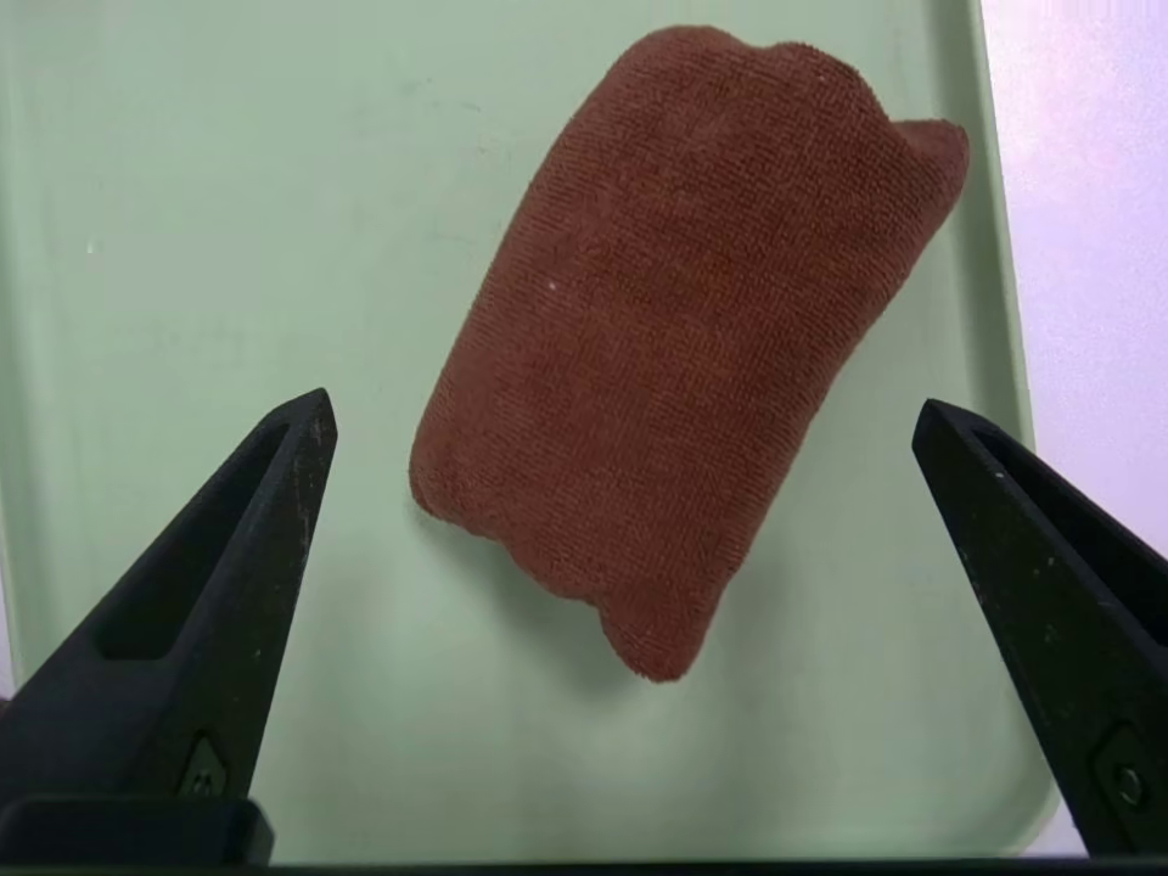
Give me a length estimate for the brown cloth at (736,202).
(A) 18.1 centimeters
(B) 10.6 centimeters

(B) 10.6 centimeters

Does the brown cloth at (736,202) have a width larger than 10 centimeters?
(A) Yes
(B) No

(B) No

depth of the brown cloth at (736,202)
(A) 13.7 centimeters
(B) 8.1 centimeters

(A) 13.7 centimeters

